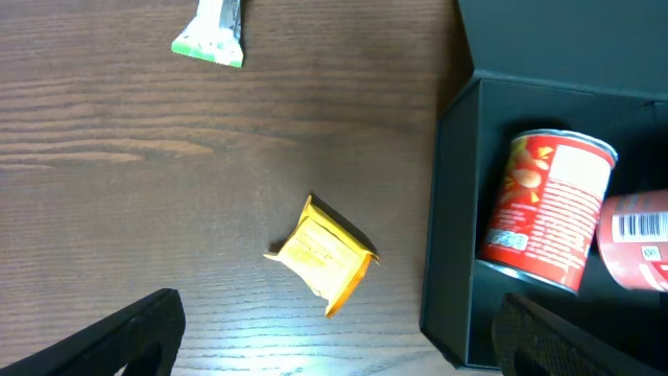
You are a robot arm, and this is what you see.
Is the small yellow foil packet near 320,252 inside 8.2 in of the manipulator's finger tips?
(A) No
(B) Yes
B

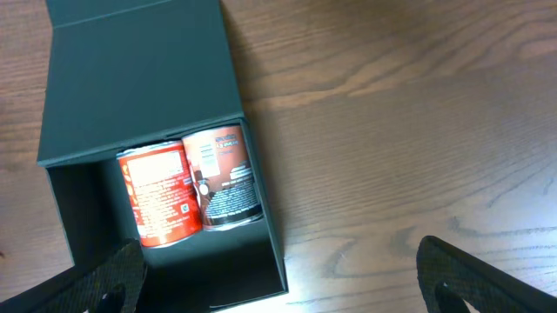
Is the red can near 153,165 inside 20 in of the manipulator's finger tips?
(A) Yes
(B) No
A

